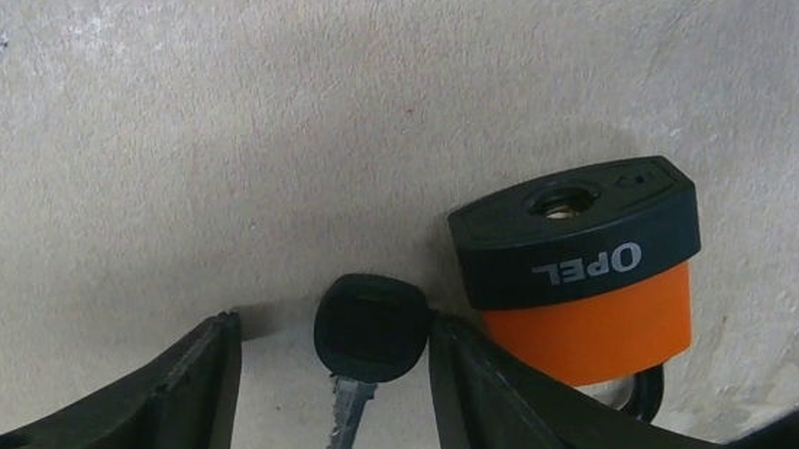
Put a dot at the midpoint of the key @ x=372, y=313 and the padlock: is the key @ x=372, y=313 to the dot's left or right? Left
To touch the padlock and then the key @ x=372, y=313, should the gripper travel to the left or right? Left
